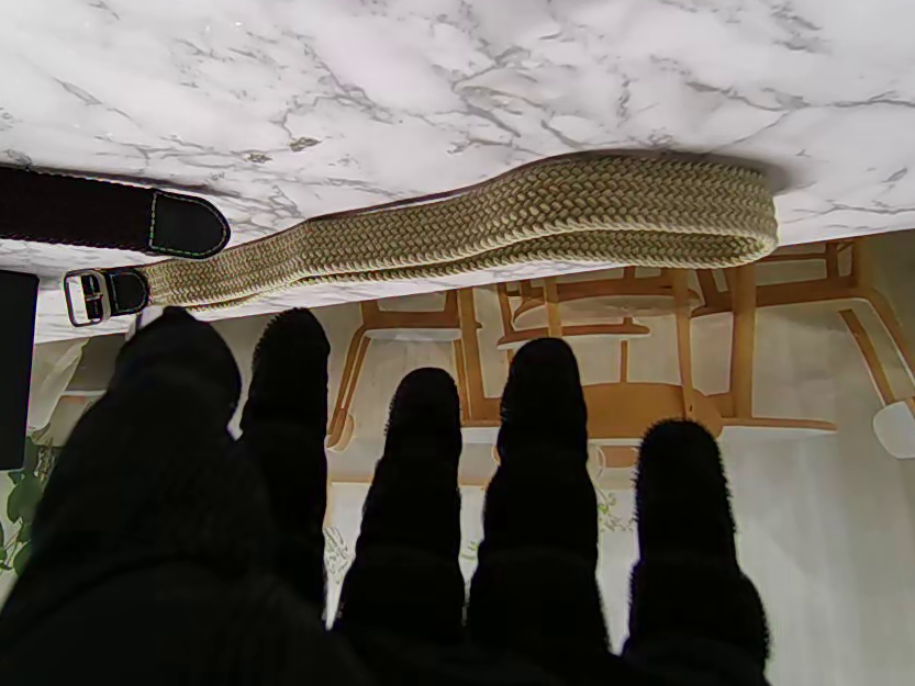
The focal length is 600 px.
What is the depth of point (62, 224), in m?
0.271
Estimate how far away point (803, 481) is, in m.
0.541
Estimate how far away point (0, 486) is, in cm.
100.8
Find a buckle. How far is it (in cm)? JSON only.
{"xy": [90, 303], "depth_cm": 44.7}
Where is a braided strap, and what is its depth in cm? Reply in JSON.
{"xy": [613, 207], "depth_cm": 24.7}
